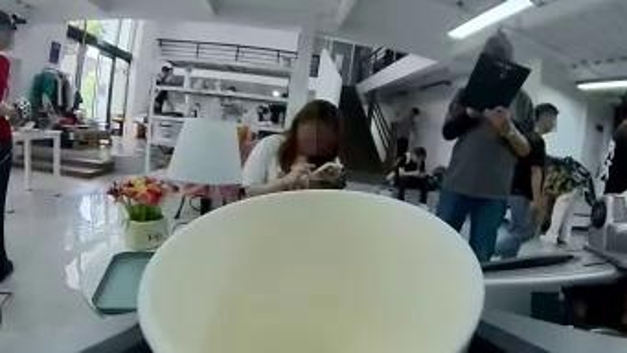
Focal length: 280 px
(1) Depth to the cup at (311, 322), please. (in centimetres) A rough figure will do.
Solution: 10 centimetres
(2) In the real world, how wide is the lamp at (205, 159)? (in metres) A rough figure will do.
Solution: 0.17 metres
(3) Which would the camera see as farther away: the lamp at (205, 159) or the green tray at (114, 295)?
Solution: The lamp
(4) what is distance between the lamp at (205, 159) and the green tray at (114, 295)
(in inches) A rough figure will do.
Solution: 15 inches
